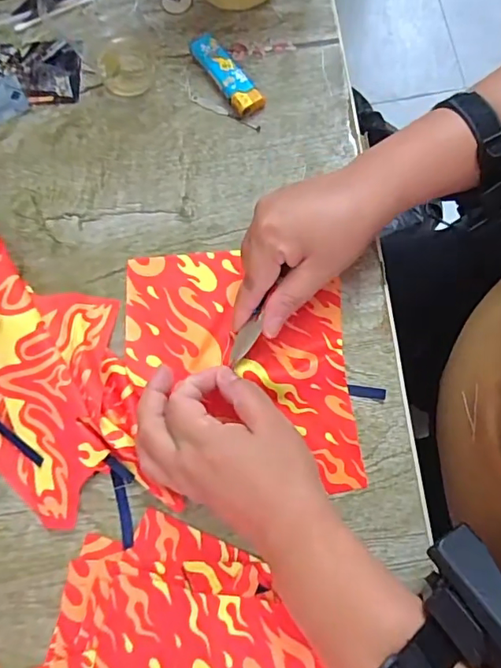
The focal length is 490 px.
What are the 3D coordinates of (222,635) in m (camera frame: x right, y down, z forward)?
(-0.011, 0.173, 0.313)

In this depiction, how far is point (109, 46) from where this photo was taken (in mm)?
408

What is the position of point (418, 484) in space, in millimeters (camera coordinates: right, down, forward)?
(114, 95, 320)

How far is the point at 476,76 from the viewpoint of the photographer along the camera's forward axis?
114.5 centimetres

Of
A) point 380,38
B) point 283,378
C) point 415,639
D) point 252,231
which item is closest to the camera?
point 415,639

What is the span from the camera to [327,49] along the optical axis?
0.383 m

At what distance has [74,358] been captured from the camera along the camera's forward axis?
0.350m

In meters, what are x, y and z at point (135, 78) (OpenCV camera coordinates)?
(-0.087, -0.212, 0.402)

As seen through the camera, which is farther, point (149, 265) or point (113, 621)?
point (149, 265)

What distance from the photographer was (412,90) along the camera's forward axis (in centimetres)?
110.9

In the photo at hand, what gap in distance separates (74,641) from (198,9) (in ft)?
1.542

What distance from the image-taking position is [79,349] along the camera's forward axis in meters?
0.351

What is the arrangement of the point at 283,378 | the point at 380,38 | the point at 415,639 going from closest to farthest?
the point at 415,639 < the point at 283,378 < the point at 380,38

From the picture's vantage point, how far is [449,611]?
24.7 centimetres

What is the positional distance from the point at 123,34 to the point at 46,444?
32.8 cm

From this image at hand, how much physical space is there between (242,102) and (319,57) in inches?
3.01

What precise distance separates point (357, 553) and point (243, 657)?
0.097 m

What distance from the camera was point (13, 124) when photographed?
413 millimetres

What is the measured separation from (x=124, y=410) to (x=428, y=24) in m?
1.296

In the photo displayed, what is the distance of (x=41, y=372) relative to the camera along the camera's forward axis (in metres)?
0.348

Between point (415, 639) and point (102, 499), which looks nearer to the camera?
point (415, 639)

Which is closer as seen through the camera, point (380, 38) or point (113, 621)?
point (113, 621)

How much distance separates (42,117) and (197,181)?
0.139m
